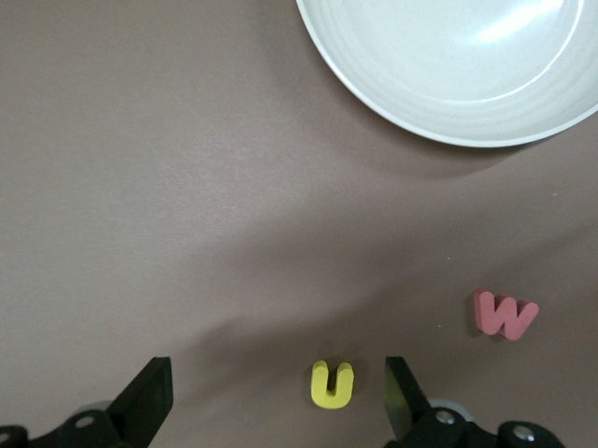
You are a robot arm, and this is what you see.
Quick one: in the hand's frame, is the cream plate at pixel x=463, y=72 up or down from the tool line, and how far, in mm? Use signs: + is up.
+145
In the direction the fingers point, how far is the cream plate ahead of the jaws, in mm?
48
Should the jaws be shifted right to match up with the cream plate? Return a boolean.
True
